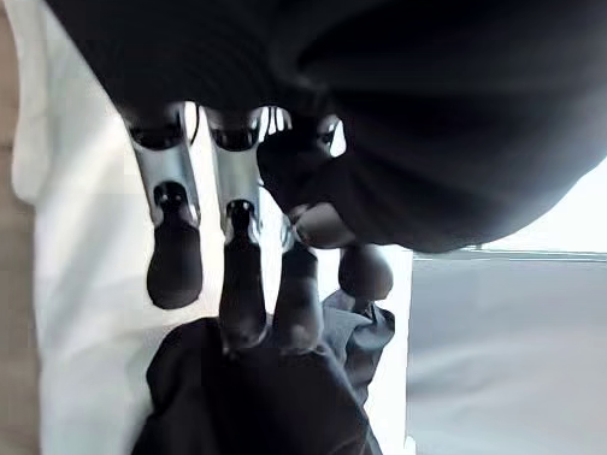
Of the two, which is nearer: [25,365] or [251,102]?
[251,102]

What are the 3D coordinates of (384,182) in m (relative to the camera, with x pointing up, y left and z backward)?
(0.008, -0.015, -0.067)

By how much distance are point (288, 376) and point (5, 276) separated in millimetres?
198

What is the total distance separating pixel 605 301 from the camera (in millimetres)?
1154

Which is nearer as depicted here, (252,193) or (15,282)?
(252,193)

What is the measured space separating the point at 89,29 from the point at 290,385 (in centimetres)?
17.9

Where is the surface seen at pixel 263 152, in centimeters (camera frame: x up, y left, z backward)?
(2.2, 1.2, -10.8)

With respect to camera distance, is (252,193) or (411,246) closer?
(411,246)

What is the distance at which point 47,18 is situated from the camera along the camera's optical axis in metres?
0.22

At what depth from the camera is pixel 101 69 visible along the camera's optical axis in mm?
84

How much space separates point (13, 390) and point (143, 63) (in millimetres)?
265

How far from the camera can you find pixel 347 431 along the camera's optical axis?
0.644ft

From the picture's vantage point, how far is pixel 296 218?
0.09m

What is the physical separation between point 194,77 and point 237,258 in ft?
0.18

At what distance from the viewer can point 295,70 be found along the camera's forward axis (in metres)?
0.07

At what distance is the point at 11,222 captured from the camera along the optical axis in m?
0.23

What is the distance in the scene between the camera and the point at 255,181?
0.401ft

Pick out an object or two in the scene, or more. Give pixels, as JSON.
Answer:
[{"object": "white sheet", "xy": [87, 325]}]
